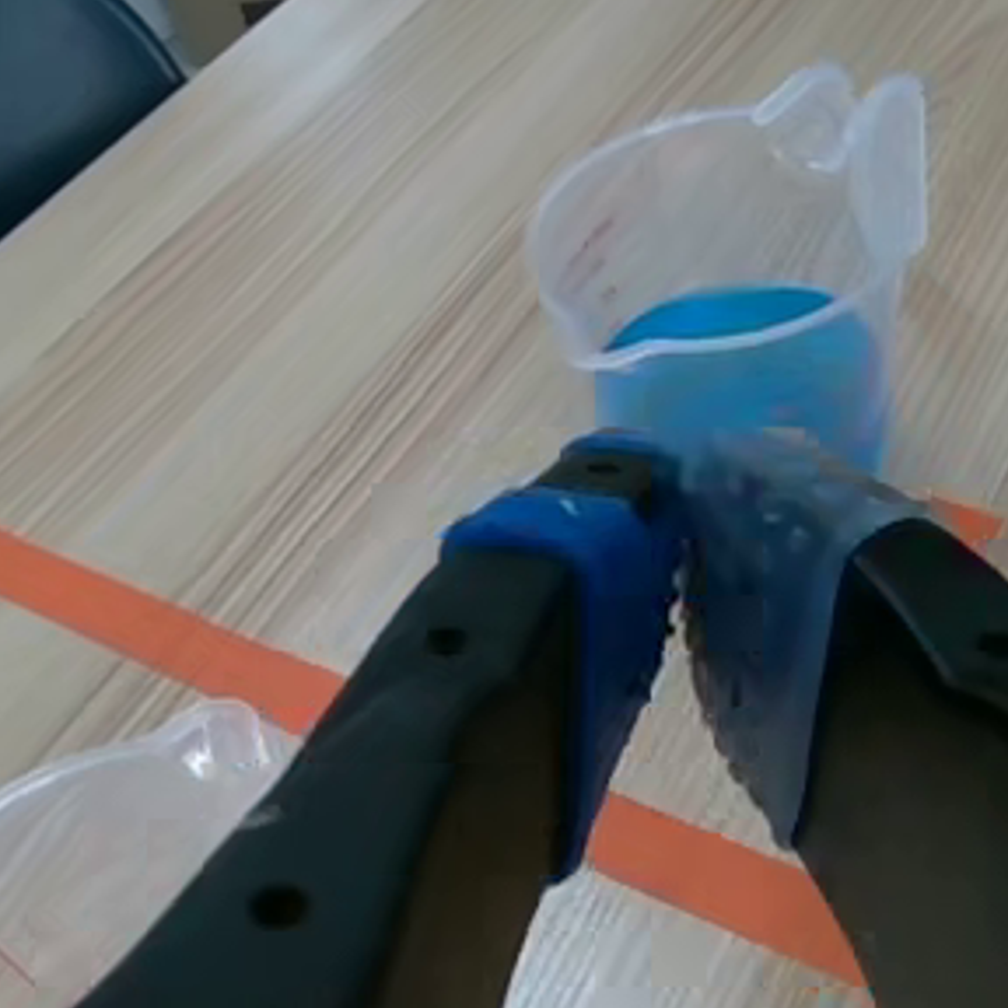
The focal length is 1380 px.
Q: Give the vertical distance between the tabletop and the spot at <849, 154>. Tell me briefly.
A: Its height is 3.2 inches.
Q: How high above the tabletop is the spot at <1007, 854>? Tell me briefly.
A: Its height is 8.4 inches.
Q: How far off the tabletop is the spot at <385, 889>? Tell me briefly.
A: Its height is 9.0 inches.
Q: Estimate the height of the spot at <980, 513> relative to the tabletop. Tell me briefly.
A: It's 0.0 inches up.
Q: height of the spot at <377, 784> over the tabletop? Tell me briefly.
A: It's 8.9 inches up.
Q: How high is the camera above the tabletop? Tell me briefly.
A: The camera is at 11.1 inches.
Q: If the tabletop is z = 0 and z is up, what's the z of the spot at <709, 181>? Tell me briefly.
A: It's 2.8 inches up.
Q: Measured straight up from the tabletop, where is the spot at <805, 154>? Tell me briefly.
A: It's 3.1 inches up.
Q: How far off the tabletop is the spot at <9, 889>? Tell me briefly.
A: It's 2.9 inches up.
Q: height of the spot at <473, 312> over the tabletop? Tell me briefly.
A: Its height is 0.0 inches.
